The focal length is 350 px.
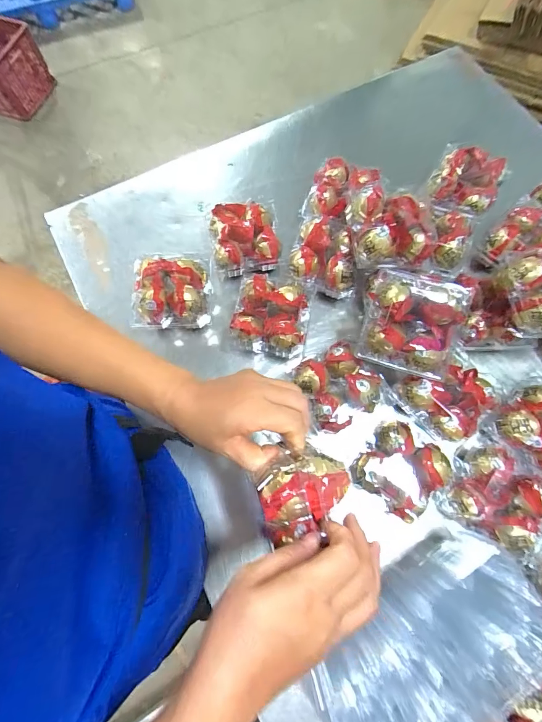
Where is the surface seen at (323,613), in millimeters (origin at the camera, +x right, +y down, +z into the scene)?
(32, 153, 214)

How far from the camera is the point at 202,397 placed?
290mm

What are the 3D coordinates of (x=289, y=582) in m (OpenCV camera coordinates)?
(0.012, 0.136, 0.217)

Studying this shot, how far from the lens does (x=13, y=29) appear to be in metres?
1.412

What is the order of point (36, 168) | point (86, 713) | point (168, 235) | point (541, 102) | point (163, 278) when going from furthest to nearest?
point (36, 168) > point (541, 102) > point (168, 235) > point (163, 278) > point (86, 713)

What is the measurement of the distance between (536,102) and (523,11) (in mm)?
341

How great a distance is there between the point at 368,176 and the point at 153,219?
0.368 m

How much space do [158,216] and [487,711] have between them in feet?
2.508

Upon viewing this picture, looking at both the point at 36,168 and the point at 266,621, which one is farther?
the point at 36,168

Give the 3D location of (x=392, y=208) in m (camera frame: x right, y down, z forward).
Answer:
(0.170, -0.213, 0.494)

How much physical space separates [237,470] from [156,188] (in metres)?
0.514

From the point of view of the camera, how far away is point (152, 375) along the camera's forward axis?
307 millimetres

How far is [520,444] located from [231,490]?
0.388 metres

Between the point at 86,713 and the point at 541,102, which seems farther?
the point at 541,102

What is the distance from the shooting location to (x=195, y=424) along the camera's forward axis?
29.1 cm

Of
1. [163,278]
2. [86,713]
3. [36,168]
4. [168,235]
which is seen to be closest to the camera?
[86,713]

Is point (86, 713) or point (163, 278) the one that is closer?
point (86, 713)

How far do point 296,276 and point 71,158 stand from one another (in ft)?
5.243

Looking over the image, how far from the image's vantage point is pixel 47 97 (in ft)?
5.250

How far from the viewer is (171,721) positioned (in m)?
0.201

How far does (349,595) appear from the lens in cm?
22.4

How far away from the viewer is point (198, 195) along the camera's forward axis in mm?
632

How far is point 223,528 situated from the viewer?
46.6 cm
